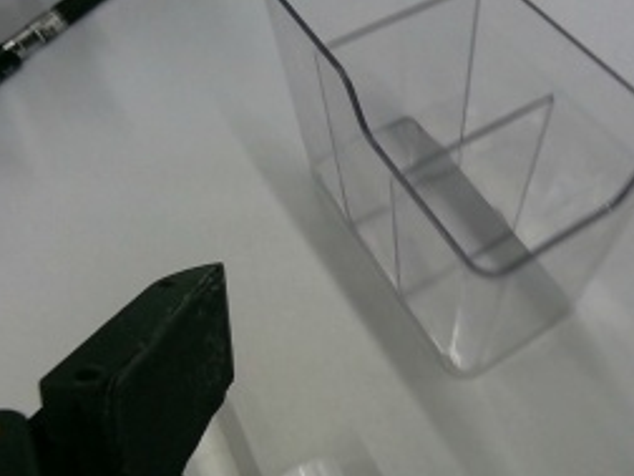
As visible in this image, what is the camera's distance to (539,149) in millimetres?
194

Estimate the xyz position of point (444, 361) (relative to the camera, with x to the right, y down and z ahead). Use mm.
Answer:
(48, 47, 202)

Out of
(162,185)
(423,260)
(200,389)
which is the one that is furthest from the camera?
(162,185)

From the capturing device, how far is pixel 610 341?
0.198 metres

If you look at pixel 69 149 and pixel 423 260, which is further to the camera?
pixel 69 149

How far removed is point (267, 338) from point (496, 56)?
5.47 inches

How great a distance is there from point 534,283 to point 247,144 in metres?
0.171

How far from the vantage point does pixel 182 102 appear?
0.298 m

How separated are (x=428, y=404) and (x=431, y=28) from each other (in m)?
0.145

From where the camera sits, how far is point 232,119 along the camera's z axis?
11.31 inches

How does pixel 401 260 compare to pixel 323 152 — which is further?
pixel 323 152

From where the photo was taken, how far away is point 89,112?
30.4 cm

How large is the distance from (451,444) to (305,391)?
0.188ft

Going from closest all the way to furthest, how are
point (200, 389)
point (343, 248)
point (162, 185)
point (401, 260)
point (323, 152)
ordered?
point (200, 389) → point (401, 260) → point (323, 152) → point (343, 248) → point (162, 185)

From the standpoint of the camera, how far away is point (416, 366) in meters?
0.205

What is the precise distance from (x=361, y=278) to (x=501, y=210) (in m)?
0.070

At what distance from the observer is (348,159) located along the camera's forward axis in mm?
184

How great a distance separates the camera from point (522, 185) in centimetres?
22.0

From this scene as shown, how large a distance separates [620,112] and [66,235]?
0.231 m

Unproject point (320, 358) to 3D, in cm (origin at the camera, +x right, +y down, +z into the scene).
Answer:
(0.2, 4.7, 21.3)

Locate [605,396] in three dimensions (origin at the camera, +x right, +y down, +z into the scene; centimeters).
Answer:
(10.7, 5.9, 18.7)

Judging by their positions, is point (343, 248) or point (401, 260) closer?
point (401, 260)

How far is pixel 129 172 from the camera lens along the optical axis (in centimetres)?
27.7
